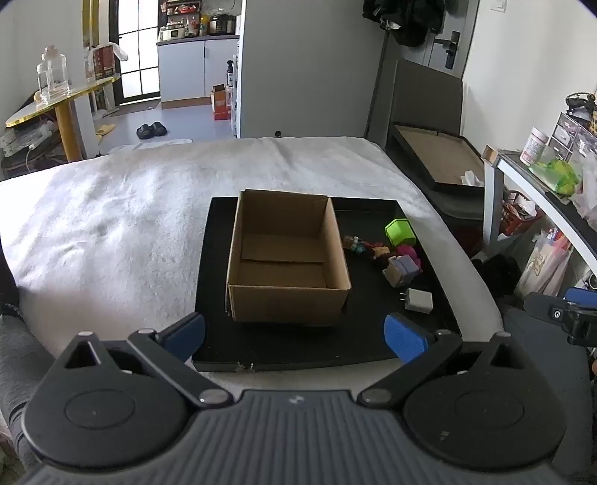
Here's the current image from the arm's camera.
(1) Compute the depth difference, point (521, 294) minus the white fuzzy blanket near (123, 224). In cm, please. A rough figure will do.
Solution: 14 centimetres
(2) Compute the depth difference, the brown cardboard box near (287, 257) minus the black tray near (373, 347). In cm, please. A rough figure will do.
Solution: 10 centimetres
(3) Compute the depth difference, point (515, 290) minus point (190, 210). In cm, please. A rough figure will do.
Solution: 11 centimetres
